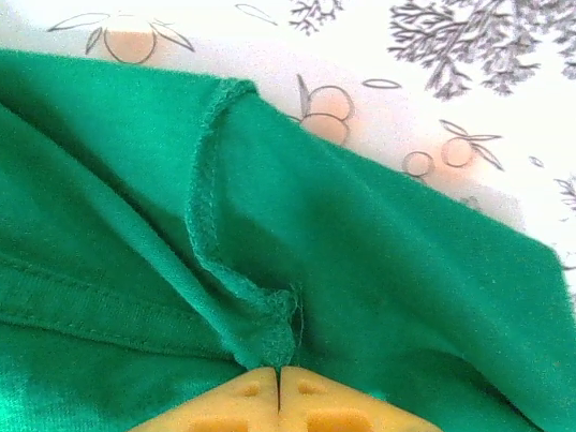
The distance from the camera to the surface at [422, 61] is 9.1 cm.
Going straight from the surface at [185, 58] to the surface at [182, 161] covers 2.3 cm.
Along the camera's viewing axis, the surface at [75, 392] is 9.4 cm out.
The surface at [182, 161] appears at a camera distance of 9.3 cm.
